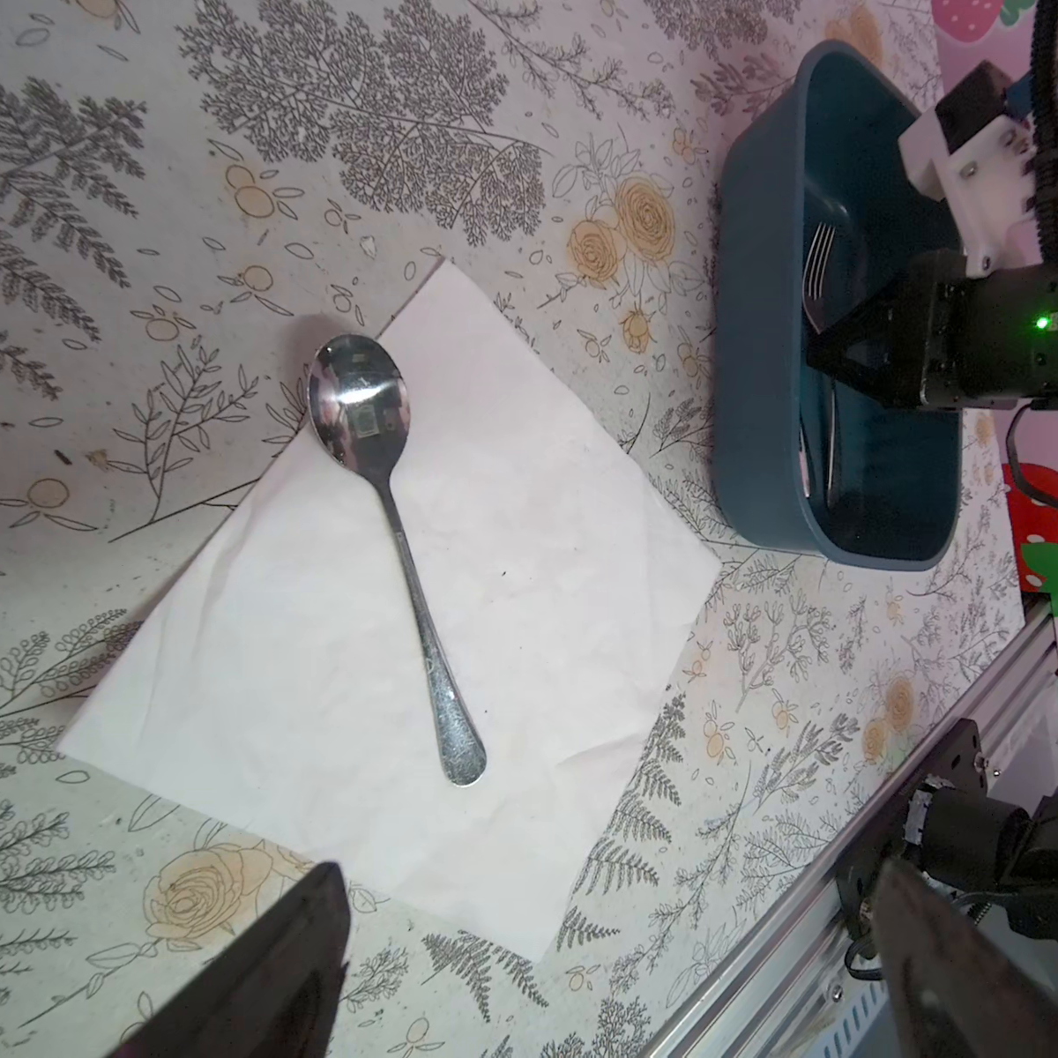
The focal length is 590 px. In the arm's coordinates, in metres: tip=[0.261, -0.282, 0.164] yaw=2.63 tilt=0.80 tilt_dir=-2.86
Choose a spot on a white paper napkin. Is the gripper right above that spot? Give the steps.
White paper napkin: at (255, 711)
Where the gripper would land: (365, 732)
Offset right in the image ≈ -0.036 m
Offset up in the image ≈ 0.012 m
Image right, in the arm's axes = (cos(yaw), sin(yaw)) = (cos(2.63), sin(2.63)) = (-0.872, 0.490)
Image up, in the arm's axes = (-sin(yaw), cos(yaw)) = (-0.490, -0.872)
Move = offset right · image right + offset up · image up = -0.036 · (-0.872, 0.490) + 0.012 · (-0.490, -0.872) = (0.026, -0.028) m
Goal = tip + move = (0.261, -0.282) + (0.026, -0.028) = (0.287, -0.310) m
Length of the move = √(0.026² + (-0.028)²) = 0.038 m
Lined up (within 0.02 m)? 0.038 ≥ 0.02, so no
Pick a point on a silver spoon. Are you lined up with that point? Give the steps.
Silver spoon: at (354, 387)
Where the gripper would land: (365, 732)
Offset right in the image ≈ -0.011 m
Offset up in the image ≈ 0.112 m
Image right, in the arm's axes = (cos(yaw), sin(yaw)) = (cos(2.63), sin(2.63)) = (-0.872, 0.490)
Image up, in the arm's axes = (-sin(yaw), cos(yaw)) = (-0.490, -0.872)
Move = offset right · image right + offset up · image up = -0.011 · (-0.872, 0.490) + 0.112 · (-0.490, -0.872) = (-0.045, -0.103) m
Goal = tip + move = (0.261, -0.282) + (-0.045, -0.103) = (0.216, -0.385) m
Length of the move = √((-0.045)² + (-0.103)²) = 0.112 m
Lined up (within 0.02 m)? 0.112 ≥ 0.02, so no
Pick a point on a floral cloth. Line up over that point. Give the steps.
Floral cloth: at (190, 185)
Where the gripper would land: (365, 732)
Offset right in the image ≈ -0.059 m
Offset up in the image ≈ 0.170 m
Image right, in the arm's axes = (cos(yaw), sin(yaw)) = (cos(2.63), sin(2.63)) = (-0.872, 0.490)
Image up, in the arm's axes = (-sin(yaw), cos(yaw)) = (-0.490, -0.872)
Move = offset right · image right + offset up · image up = -0.059 · (-0.872, 0.490) + 0.170 · (-0.490, -0.872) = (-0.032, -0.177) m
Goal = tip + move = (0.261, -0.282) + (-0.032, -0.177) = (0.229, -0.459) m
Length of the move = √((-0.032)² + (-0.177)²) = 0.180 m
Lined up to begin with (within 0.02 m)? 0.180 ≥ 0.02, so no
